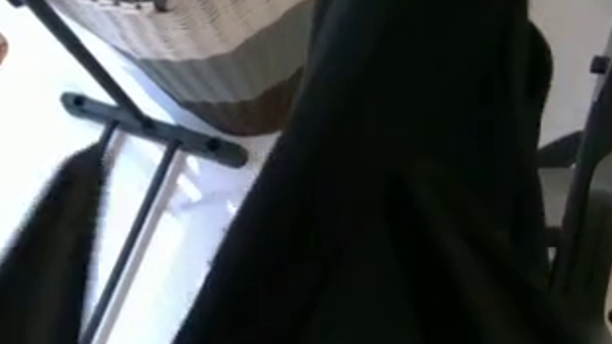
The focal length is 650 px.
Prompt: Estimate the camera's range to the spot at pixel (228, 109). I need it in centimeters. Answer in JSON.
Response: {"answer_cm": 109.0}

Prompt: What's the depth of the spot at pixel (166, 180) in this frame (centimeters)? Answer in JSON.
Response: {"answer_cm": 120.7}

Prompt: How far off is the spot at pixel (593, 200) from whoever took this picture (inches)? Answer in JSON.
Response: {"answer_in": 13.3}

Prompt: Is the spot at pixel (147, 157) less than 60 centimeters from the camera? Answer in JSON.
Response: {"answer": false}

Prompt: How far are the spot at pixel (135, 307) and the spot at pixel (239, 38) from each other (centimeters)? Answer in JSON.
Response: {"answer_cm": 53.2}

